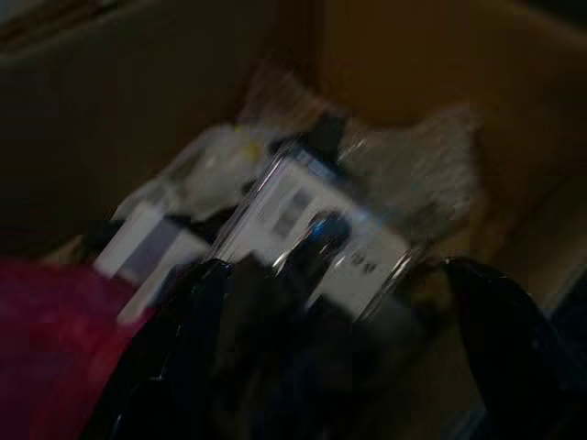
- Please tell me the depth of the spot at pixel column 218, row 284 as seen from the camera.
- Roughly 10 cm.
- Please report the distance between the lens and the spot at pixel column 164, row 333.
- Roughly 7 cm.
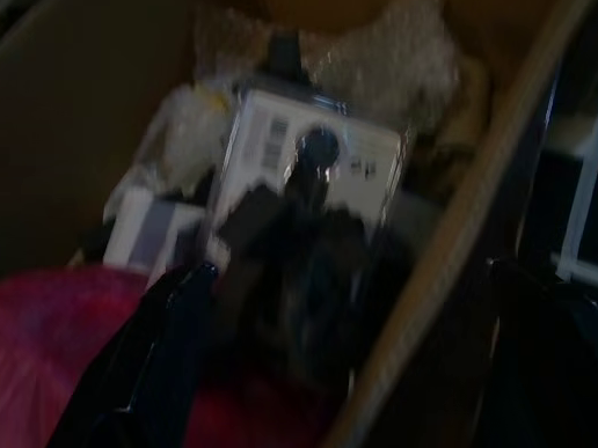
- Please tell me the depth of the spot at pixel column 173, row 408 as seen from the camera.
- Roughly 8 cm.
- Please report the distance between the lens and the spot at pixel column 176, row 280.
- Roughly 9 cm.
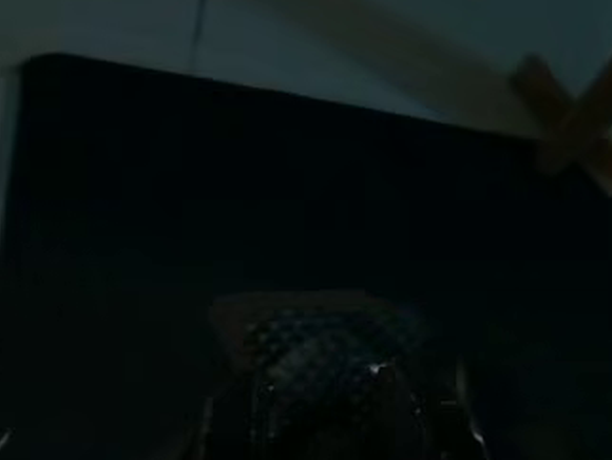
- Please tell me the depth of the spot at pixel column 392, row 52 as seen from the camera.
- Roughly 75 cm.
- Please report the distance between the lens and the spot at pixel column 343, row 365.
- Roughly 10 cm.
